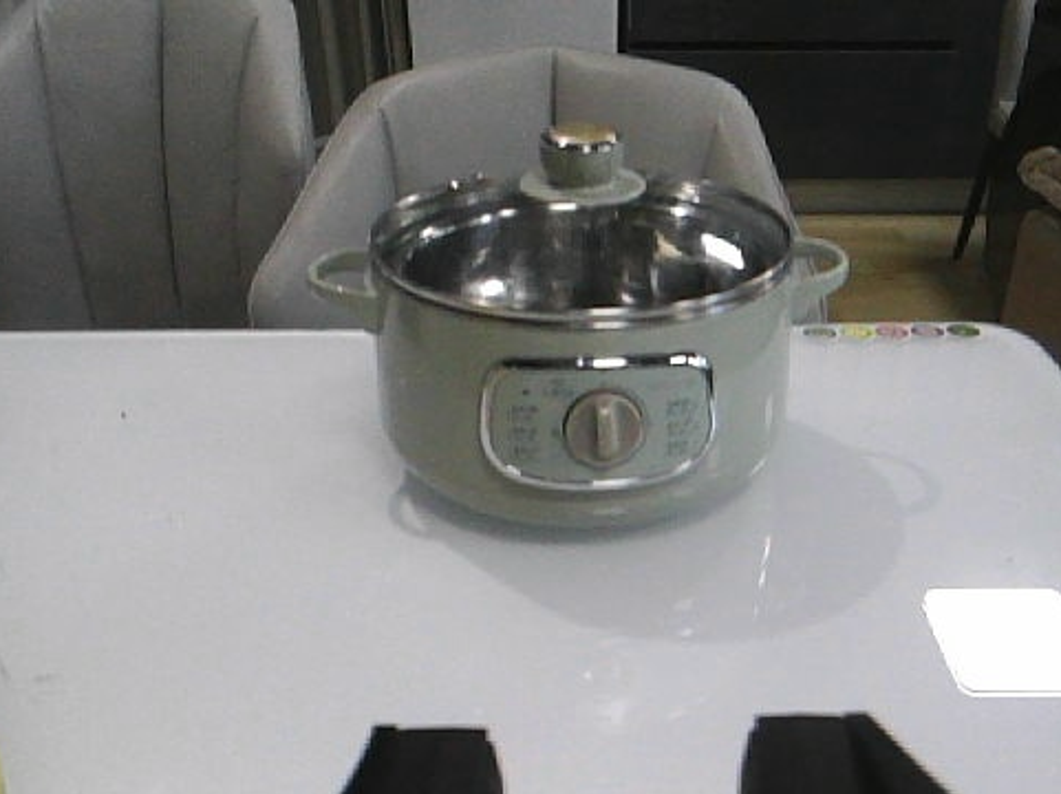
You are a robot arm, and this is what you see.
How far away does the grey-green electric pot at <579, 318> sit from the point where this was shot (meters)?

0.521m.

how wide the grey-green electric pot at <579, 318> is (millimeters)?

248mm.

